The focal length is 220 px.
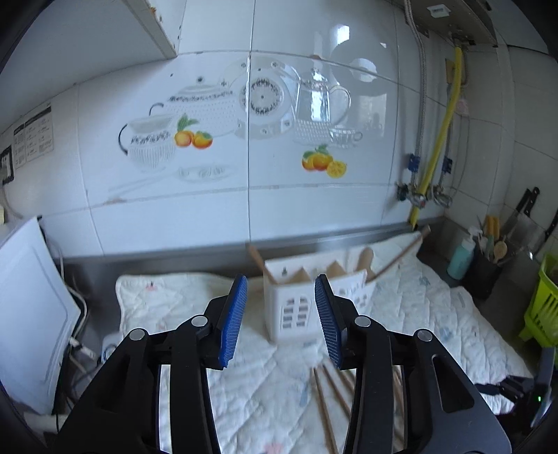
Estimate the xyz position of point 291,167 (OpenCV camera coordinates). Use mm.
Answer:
(19, -107, 388)

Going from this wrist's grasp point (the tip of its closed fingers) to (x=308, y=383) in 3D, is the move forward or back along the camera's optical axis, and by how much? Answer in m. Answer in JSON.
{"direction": "forward", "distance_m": 0.133}

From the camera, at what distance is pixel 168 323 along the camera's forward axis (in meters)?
0.346

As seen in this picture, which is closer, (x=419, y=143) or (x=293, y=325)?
(x=293, y=325)

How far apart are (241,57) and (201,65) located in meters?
0.067

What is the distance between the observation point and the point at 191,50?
243mm

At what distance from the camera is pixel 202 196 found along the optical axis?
0.364m

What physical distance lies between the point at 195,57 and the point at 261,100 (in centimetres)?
14.3

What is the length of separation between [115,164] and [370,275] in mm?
495

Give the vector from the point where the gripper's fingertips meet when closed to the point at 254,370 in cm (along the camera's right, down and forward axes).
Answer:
(-4.3, 19.4, 15.3)

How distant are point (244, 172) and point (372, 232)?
33.2 centimetres

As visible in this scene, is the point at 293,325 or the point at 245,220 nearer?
the point at 293,325

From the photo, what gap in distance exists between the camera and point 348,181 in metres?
0.434

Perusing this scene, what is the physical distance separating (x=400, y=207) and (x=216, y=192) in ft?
1.515

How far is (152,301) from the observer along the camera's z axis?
1.204ft

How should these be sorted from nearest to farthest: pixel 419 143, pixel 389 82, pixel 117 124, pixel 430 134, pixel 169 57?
pixel 169 57, pixel 117 124, pixel 389 82, pixel 419 143, pixel 430 134

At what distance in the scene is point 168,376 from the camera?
0.247 meters

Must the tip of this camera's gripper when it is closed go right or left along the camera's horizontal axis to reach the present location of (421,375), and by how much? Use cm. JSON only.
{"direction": "right", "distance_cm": 4.5}

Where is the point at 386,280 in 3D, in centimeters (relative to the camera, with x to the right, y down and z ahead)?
(26.6, 14.0, 48.6)

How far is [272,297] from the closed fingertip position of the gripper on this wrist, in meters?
0.161

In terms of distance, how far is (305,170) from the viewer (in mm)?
398

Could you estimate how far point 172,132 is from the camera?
0.299m

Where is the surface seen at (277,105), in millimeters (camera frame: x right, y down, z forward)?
(-7, -206, 330)

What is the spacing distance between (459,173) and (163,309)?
2.994 ft

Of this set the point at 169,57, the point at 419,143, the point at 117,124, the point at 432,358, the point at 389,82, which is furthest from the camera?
the point at 419,143

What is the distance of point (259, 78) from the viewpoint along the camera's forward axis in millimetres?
299
